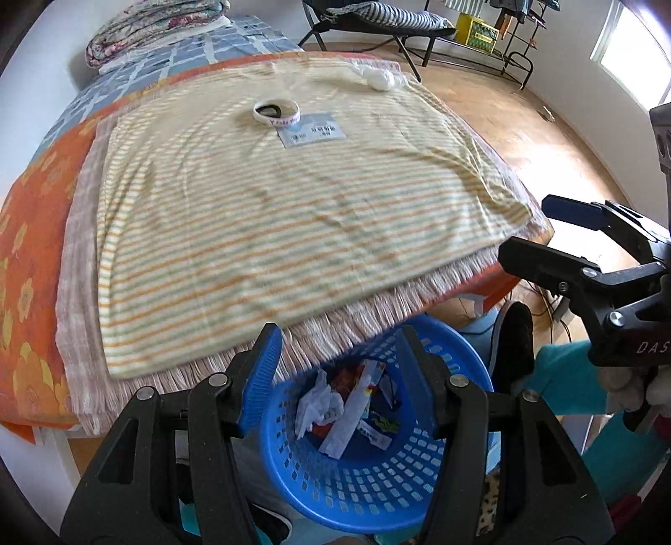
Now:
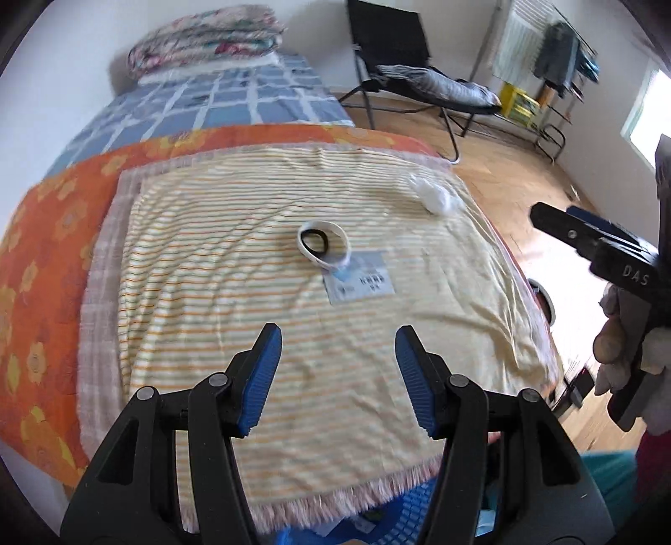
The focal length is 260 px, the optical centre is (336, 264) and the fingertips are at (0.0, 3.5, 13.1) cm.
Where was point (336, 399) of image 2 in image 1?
[295, 214]
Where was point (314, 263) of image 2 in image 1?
[268, 125]
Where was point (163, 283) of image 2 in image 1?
[138, 168]
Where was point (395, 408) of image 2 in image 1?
[360, 221]
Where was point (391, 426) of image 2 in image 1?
[360, 240]
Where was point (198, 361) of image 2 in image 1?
[166, 211]
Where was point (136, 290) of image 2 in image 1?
[114, 185]
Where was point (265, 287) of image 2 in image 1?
[226, 147]
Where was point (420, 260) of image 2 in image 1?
[369, 118]
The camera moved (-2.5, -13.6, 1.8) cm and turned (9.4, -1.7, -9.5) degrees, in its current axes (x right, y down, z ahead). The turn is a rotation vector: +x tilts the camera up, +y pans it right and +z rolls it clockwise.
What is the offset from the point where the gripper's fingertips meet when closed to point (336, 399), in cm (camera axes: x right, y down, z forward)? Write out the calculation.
Match in image 1: (295, 214)
Lens distortion: too large to triangulate
Depth by eye ~ 21.7 cm
Right of the camera ~ 0.0 cm
Down from the camera ~ 12.4 cm
Offset = (right, down, depth) - fingertips = (0.0, 12.4, 21.7) - (0.0, 3.5, 13.1) = (0.0, 8.9, 8.6) cm
Between the fingers? no
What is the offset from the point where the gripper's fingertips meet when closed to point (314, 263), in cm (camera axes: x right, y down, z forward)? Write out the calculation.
Match in image 1: (268, 125)
Lens distortion: too large to triangulate
Depth by eye ~ 29.4 cm
Right of the camera = (x - centre x) * depth / focal length = (314 - 336) * 29.4 / 260 = -2.5 cm
Down from the camera = (y - centre y) * depth / focal length = (263 - 264) * 29.4 / 260 = -0.1 cm
Offset = (right, down, depth) - fingertips = (-2.5, -0.1, 29.4) - (0.0, 3.5, 13.1) = (-2.5, -3.6, 16.3) cm
Between the fingers? no
